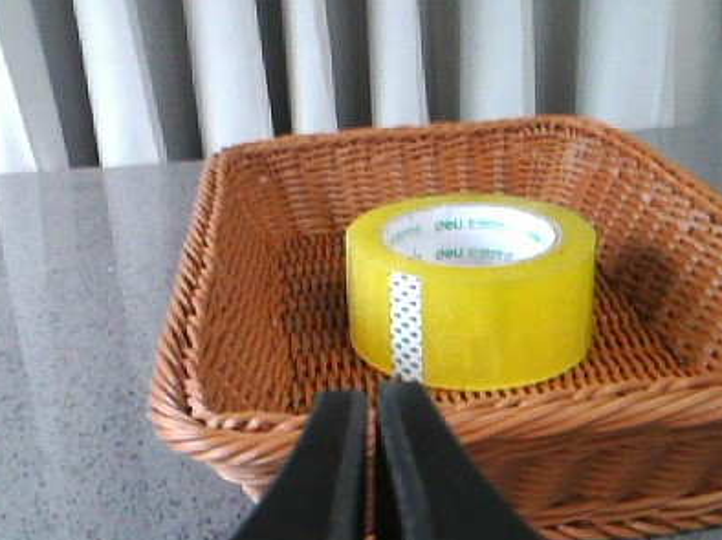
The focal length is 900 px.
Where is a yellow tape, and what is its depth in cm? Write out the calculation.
Pixel: (470, 286)
Edge pixels: (349, 291), (592, 291)
Size in pixels = 592 - 349 = 243 px
Physical size: about 10.2 cm
Depth = focal length * physical size / size in pixels = 900 * 10.2 / 243 = 37.8 cm
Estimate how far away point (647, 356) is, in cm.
38.6
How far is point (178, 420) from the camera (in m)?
0.246
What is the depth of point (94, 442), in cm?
35.9
